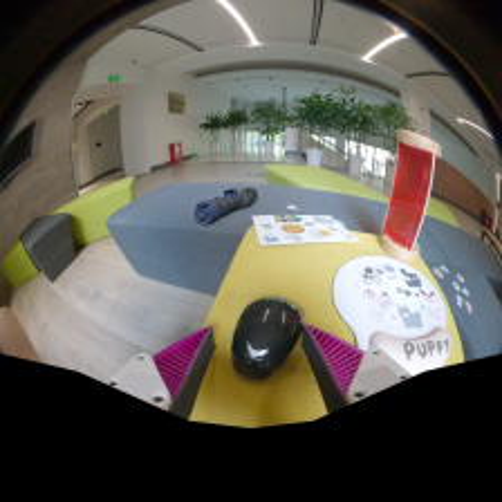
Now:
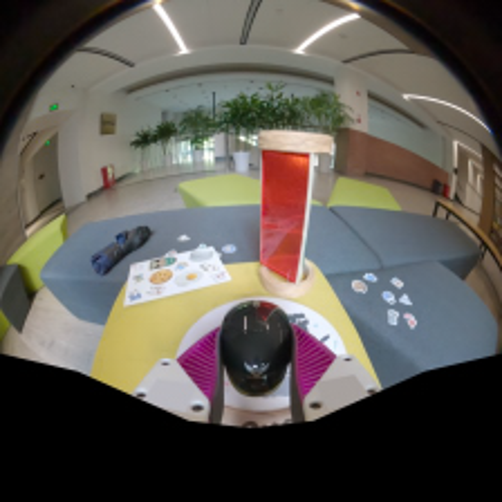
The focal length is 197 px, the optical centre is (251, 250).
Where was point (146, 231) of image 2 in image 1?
[254, 194]
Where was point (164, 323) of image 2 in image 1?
[311, 264]
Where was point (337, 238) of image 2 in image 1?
hidden
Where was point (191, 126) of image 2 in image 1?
[263, 117]
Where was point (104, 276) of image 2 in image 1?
[207, 226]
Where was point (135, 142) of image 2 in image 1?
[205, 124]
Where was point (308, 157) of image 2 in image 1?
[431, 157]
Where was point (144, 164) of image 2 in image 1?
[213, 147]
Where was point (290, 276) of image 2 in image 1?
[408, 244]
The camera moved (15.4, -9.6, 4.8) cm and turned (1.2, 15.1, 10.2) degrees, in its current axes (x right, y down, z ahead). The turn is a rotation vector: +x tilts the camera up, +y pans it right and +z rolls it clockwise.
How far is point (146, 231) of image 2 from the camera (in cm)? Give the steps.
In image 1: (254, 194)
Lens distortion: too large to triangulate
Depth ~ 57.7 cm
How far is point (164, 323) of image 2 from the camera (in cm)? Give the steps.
In image 1: (311, 264)
Lens distortion: too large to triangulate
Depth ~ 27.2 cm
